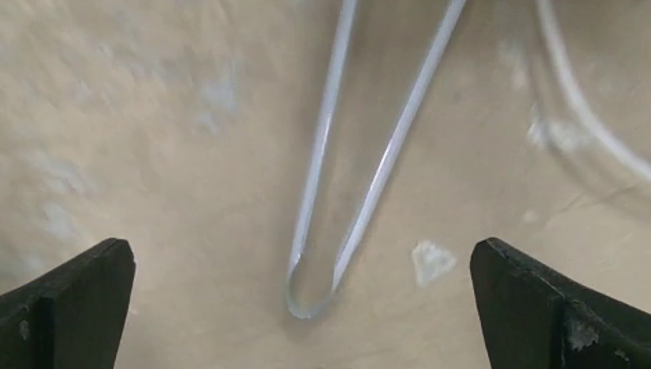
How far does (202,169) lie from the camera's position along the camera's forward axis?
243mm

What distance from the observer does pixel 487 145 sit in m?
0.237

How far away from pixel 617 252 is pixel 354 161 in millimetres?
106

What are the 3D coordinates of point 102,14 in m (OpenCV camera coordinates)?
(-0.097, -0.074, 0.256)

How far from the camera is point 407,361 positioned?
0.228 metres

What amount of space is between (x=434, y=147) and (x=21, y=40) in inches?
7.24

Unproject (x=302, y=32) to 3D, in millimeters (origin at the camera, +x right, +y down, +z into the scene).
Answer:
(-10, -63, 248)

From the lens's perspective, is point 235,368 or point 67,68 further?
point 67,68

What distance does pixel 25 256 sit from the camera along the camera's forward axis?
24.3 centimetres

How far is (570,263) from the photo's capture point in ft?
0.751

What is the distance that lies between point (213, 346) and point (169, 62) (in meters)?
0.118

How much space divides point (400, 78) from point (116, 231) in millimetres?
131

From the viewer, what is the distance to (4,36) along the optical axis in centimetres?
25.7

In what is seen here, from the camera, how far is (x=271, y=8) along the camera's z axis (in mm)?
251

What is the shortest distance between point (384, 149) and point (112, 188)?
4.45 inches

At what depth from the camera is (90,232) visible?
0.797 ft

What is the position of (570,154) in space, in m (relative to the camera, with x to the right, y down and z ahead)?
(0.095, -0.012, 0.234)

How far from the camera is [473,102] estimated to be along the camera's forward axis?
24.0 cm

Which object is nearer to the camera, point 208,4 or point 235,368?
point 235,368

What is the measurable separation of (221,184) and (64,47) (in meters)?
0.093
